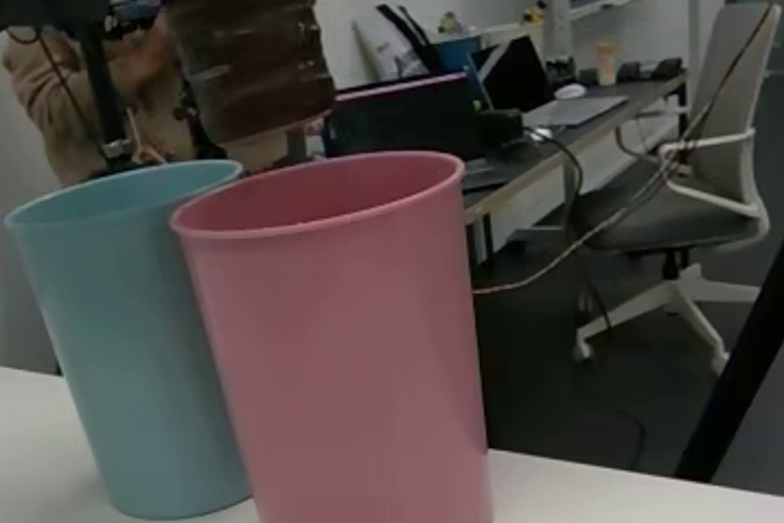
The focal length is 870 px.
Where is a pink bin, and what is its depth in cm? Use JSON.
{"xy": [347, 368], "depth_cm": 42.8}
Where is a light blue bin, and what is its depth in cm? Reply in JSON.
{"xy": [132, 338], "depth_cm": 53.0}
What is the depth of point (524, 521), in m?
0.518
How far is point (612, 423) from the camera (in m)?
2.173
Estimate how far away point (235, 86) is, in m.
0.441
